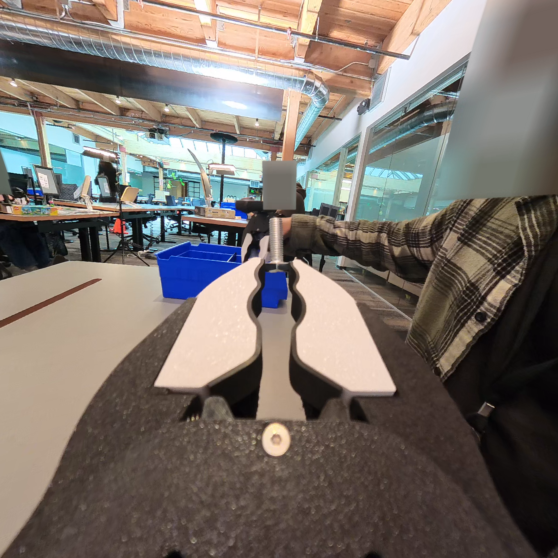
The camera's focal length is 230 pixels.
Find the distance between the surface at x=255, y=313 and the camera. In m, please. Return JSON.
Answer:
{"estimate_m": 0.09}
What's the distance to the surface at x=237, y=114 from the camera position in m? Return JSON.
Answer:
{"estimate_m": 3.89}
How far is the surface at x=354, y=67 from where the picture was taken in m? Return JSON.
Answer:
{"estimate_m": 3.48}
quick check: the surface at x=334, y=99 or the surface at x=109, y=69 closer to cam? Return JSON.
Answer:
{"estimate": "surface at x=109, y=69"}
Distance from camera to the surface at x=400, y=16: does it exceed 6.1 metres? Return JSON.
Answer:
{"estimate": false}
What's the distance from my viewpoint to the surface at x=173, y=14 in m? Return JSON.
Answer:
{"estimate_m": 3.10}
